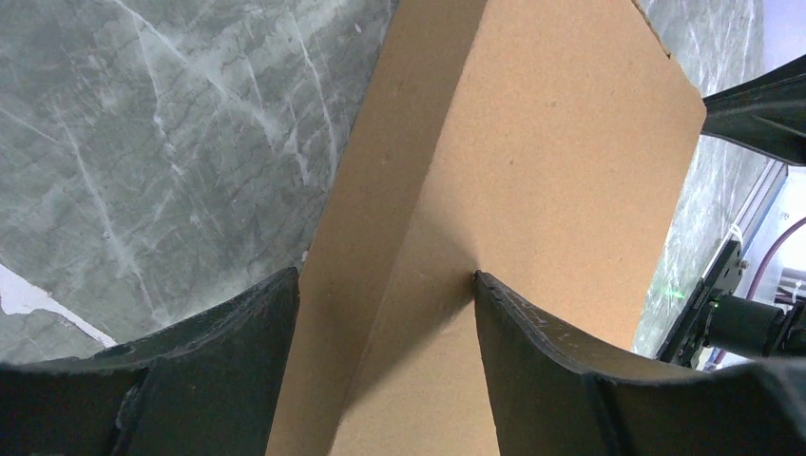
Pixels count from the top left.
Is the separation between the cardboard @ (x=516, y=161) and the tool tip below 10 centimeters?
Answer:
yes
